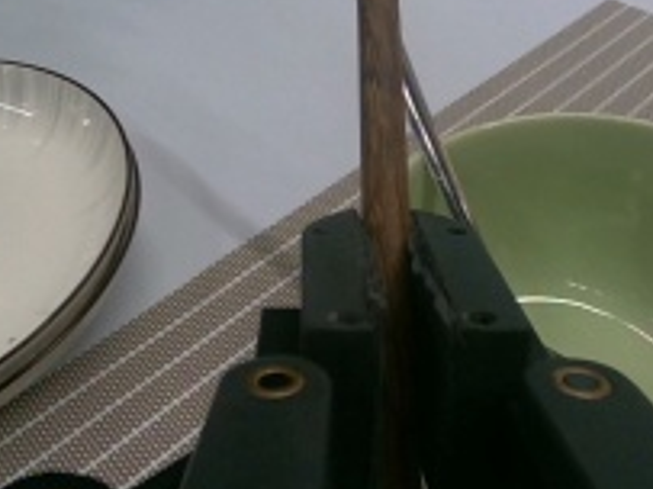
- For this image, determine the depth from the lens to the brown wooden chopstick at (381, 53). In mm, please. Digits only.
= 107
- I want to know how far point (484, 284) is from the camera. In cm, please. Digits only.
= 8.1
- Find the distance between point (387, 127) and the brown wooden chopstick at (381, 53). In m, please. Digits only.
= 0.014
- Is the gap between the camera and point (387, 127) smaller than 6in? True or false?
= True
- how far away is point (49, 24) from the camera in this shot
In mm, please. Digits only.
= 387
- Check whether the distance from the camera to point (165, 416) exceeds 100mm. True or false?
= True
